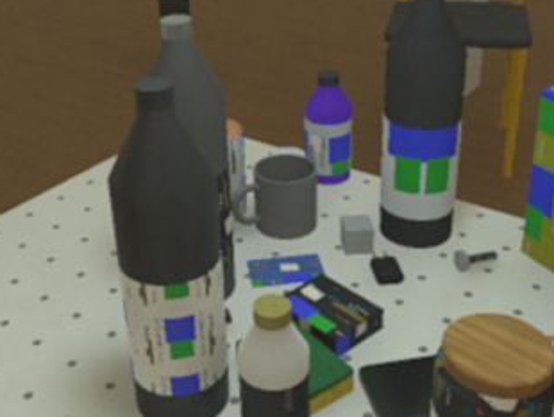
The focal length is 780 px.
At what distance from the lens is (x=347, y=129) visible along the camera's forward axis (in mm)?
1063

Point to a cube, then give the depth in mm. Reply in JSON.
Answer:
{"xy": [356, 235], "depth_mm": 931}

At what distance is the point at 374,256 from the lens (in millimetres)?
926

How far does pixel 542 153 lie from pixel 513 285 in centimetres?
14.8

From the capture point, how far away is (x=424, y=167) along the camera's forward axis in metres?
0.898

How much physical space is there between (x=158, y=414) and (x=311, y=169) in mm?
393

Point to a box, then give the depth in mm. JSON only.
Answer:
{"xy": [335, 314], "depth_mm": 807}

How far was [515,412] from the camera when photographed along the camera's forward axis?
55.2 centimetres

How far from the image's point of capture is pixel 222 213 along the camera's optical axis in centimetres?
81.8

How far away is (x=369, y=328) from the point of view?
80.7 cm

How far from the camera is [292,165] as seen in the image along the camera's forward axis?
39.63 inches

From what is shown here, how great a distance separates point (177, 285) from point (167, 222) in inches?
2.33

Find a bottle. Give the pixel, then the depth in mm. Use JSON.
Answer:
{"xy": [170, 263], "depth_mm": 621}

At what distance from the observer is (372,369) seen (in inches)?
30.02

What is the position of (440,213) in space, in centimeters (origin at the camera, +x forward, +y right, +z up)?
(93.5, 19.1, -0.5)

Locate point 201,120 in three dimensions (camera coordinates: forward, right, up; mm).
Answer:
(750, -73, 85)
